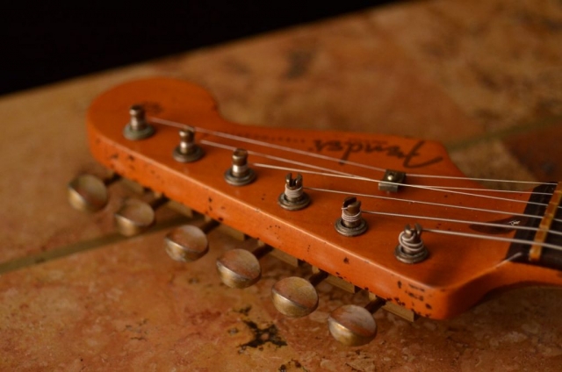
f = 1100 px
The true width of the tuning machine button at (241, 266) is 1.5 cm.
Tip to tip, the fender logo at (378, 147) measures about 5.1 cm.
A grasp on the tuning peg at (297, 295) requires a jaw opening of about 1.5 cm.
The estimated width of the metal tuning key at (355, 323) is 1.5 cm.
